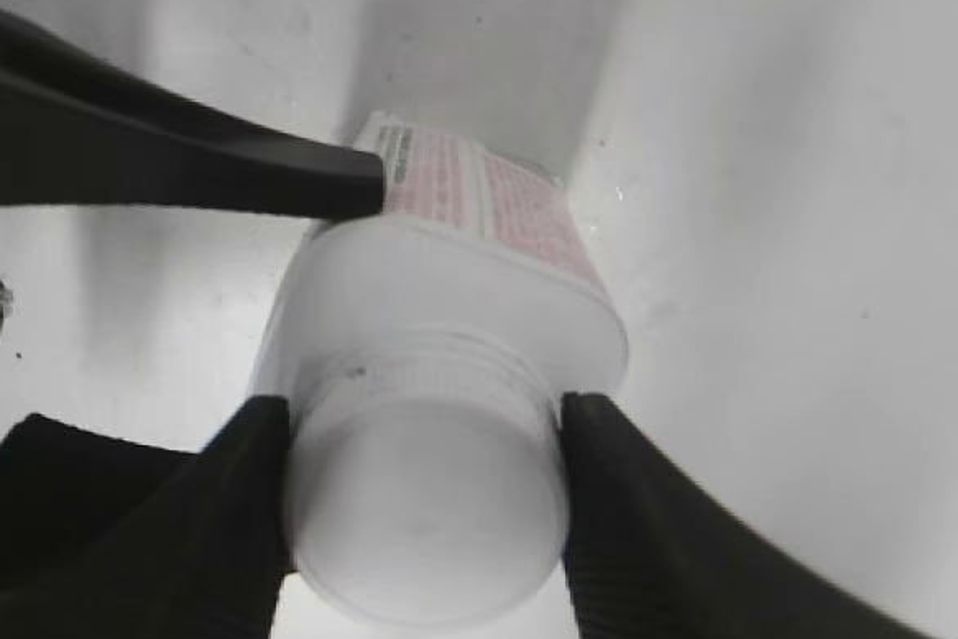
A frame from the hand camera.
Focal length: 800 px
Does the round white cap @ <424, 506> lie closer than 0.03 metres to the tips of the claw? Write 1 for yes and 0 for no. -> 1
